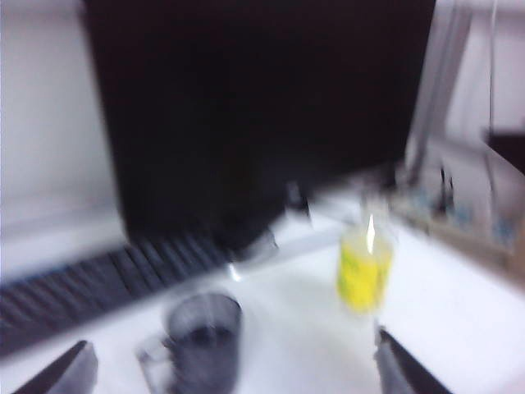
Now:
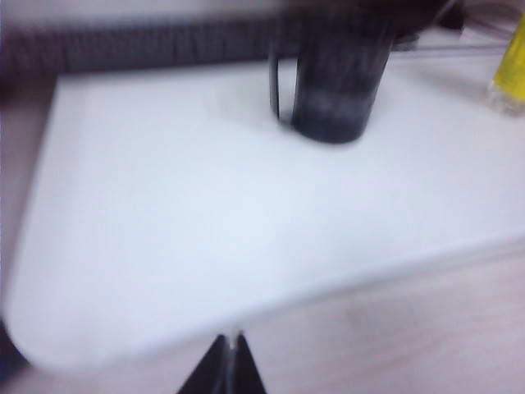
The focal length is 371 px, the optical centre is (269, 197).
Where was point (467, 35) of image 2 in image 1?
[315, 220]
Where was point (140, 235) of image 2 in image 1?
out of view
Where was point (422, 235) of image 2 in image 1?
out of view
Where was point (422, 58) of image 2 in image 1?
[282, 259]
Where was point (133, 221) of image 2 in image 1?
out of view
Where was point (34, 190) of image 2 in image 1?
out of view
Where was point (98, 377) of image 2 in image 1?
out of view
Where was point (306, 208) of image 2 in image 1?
out of view
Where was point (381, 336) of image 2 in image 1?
out of view
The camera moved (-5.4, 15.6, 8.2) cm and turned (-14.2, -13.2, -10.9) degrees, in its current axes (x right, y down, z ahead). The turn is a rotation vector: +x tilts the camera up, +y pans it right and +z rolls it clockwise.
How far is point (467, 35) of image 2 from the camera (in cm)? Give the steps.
Same point in image 1: (315, 220)
Lens distortion: small
Corrected for the turn = (315, 220) rotated by (14.2, 13.2, 10.9) degrees = (411, 144)
Disparity in y = 144 - 35 = 109 px
Pixels from centre = 144 - 197 = -53 px
Depth = (focal length · move down - pixels from centre · move ahead) / disparity = (371 · 15.6 - (-53) · 8.2) / 109 = (5787.6 - (-434.6)) / 109 = 6222.2 / 109 = 57.1 cm
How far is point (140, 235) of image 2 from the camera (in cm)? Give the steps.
Same point in image 1: out of view, so can't triangulate
Estimated depth ≈ 25.6 cm
